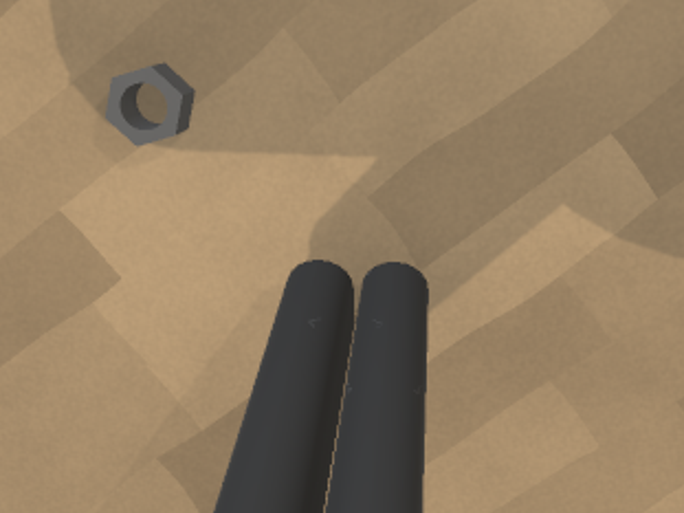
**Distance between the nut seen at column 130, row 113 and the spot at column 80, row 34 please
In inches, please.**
0.5

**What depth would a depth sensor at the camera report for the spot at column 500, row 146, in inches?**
3.7

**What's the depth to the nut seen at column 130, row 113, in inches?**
3.9

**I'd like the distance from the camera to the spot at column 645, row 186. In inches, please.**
3.7

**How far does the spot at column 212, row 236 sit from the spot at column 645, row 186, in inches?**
2.4

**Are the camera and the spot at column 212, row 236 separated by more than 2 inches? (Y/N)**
Y.

